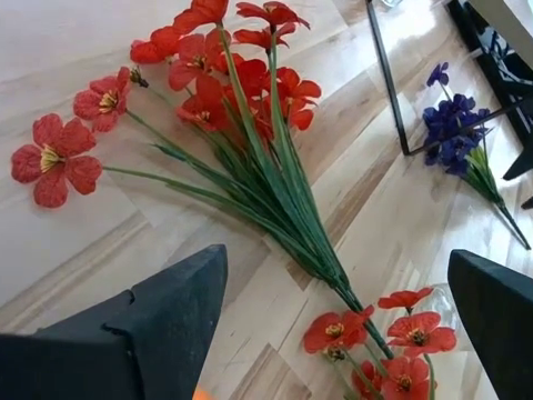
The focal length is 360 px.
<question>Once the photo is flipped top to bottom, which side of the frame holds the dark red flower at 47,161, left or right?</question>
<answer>Left.</answer>
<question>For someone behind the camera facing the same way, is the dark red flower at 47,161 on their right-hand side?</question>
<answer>No.</answer>
